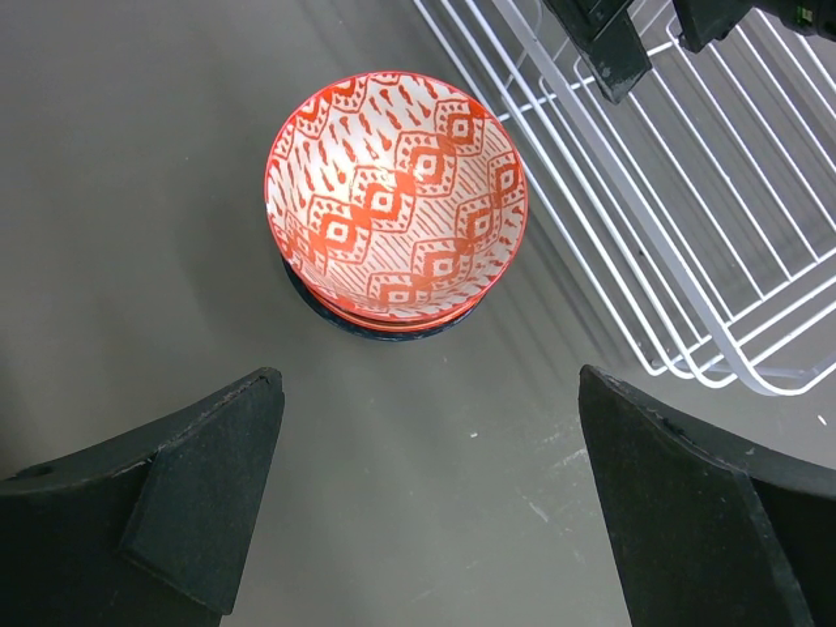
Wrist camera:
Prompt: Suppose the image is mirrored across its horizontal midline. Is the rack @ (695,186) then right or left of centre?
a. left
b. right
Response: b.

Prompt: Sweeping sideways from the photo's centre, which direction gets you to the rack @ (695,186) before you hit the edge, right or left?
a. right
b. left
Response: a.

